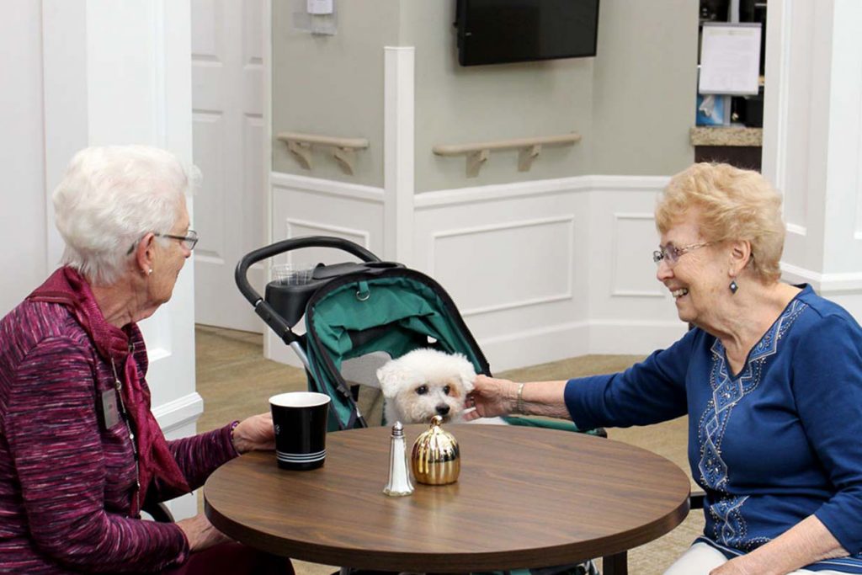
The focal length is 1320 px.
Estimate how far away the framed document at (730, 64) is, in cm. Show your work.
Edges: (729, 23), (730, 95)
Physical size: about 31.1 cm
Apparent size = sqrt((730 - 729)^2 + (95 - 23)^2) = 72 px
Distance from the camera = focal length * physical size / apparent size = 1320 * 31.1 / 72 = 570.2 cm
